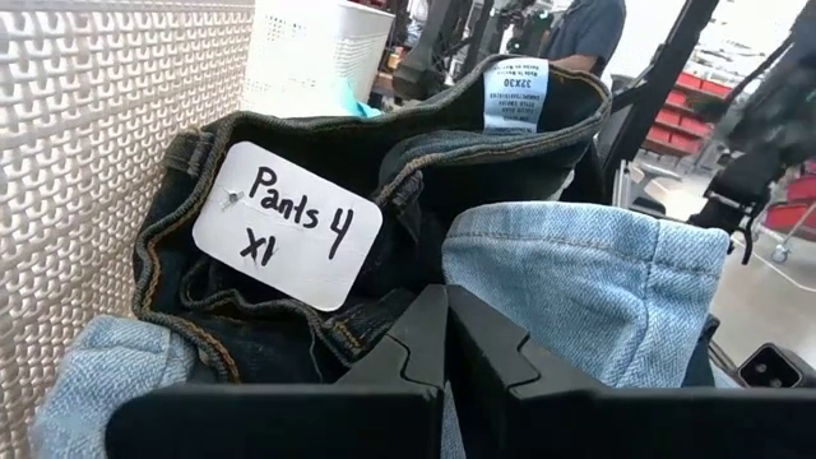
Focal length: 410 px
**Pushed sideways the long way to the frame's border, which border does the handwritten tag at [284, 227] hit, right or left? Format: JSON**
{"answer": "right"}

**Want the handwritten tag at [284, 227] farther from the image centre? Push it from which side, left or right? Format: JSON**
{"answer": "right"}

